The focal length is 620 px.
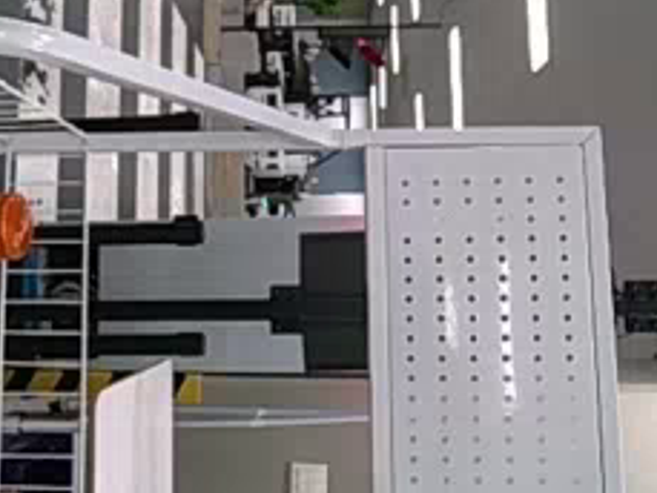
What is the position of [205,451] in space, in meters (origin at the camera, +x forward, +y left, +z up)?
(2.114, 0.425, -0.700)

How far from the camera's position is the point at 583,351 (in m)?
0.529

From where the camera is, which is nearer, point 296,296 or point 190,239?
point 296,296

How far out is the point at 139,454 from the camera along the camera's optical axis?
1.377 metres

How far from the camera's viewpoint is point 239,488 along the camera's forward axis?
2103mm

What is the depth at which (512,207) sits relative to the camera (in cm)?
53.2

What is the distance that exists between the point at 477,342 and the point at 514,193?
0.411 feet

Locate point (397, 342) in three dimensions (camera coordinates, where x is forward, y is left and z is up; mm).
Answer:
(522, -53, -77)

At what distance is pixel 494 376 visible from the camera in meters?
0.523

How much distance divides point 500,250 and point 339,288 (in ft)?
3.117

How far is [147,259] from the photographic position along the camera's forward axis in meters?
2.208

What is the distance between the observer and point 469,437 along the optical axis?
1.705ft

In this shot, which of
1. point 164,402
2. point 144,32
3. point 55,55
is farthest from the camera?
point 144,32

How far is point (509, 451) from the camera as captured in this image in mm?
520

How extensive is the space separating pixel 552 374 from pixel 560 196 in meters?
0.143

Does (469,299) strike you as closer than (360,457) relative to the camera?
Yes

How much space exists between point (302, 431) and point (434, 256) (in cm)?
171.3

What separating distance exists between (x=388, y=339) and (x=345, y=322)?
0.904 m

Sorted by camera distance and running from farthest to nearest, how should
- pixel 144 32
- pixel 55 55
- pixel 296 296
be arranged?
pixel 144 32 → pixel 296 296 → pixel 55 55

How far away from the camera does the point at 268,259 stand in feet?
7.311

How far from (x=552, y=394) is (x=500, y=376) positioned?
41mm

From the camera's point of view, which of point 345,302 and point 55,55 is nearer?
point 55,55

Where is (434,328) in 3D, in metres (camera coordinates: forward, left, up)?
(0.523, -0.083, -0.065)
